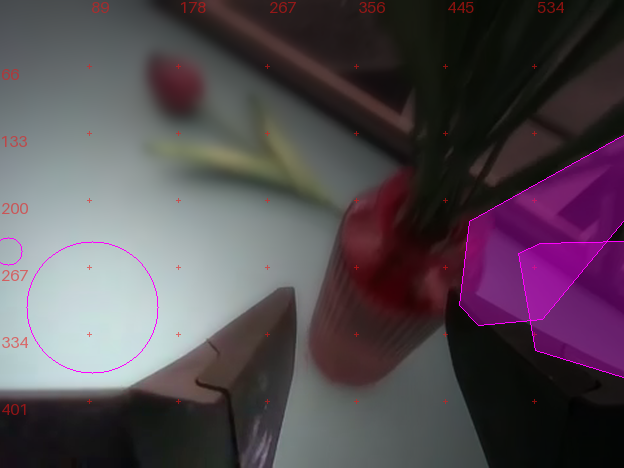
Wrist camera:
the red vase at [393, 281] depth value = 5.0 inches
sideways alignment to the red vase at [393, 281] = 0.3 inches right
